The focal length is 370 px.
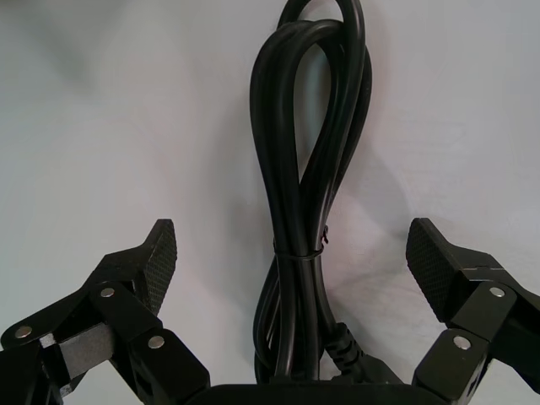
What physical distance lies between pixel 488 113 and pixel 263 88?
0.08 meters

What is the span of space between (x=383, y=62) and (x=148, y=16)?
10.4cm

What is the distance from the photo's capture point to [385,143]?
148mm

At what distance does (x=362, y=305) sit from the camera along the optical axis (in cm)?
17.6

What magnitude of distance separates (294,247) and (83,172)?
13.6 centimetres

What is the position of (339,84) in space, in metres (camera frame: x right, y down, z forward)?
(0.024, -0.041, 0.130)

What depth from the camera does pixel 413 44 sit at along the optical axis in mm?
134

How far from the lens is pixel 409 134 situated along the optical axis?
0.474 feet

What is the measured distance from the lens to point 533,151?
0.437ft

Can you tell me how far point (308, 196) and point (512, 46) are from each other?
0.09 m

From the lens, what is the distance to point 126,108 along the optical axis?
183mm

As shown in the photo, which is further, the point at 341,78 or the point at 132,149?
the point at 132,149

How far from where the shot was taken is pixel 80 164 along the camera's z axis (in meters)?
0.20

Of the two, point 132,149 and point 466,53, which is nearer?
point 466,53

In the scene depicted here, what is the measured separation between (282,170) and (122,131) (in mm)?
100

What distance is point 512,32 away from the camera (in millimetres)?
125

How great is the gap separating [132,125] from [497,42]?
0.524 ft

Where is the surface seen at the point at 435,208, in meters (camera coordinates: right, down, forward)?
(0.068, 0.003, 0.150)

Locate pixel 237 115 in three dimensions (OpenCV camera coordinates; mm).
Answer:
(-15, -39, 165)

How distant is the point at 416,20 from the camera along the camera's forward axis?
0.13 metres
